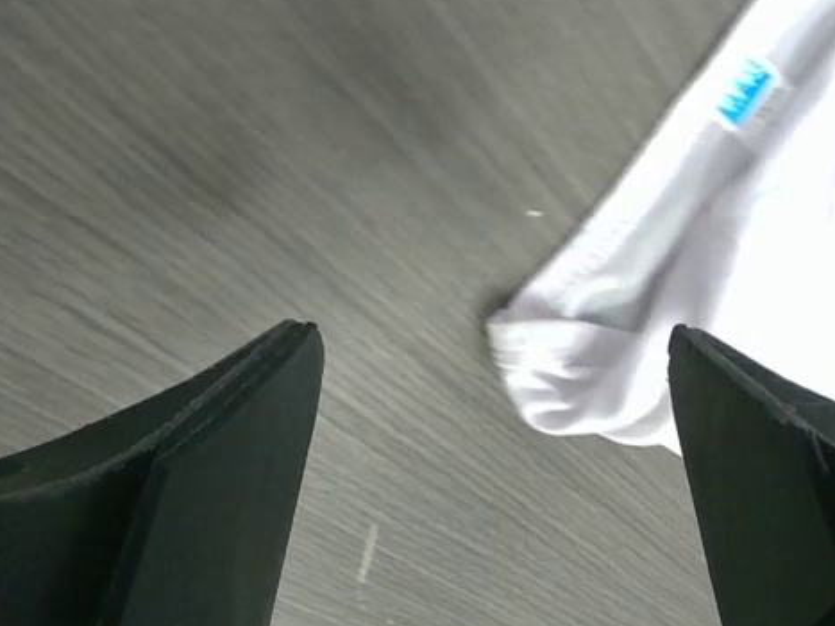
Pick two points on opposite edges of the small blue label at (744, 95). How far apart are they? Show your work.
Actual span ~ 2.3 cm
Endpoints: (727, 121), (765, 65)
Apparent span = sqrt((765 - 727)**2 + (121 - 65)**2) = 68 px
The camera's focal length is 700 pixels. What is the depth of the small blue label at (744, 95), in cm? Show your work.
Depth = focal length * actual span / apparent span = 700 * 2.3 / 68 = 23.7 cm
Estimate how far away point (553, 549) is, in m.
0.273
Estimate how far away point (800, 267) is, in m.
0.270
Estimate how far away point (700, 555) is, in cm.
32.0
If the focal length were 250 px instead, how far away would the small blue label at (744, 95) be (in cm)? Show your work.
Depth = focal length * actual span / apparent span = 250 * 2.3 / 68 = 8.5 cm
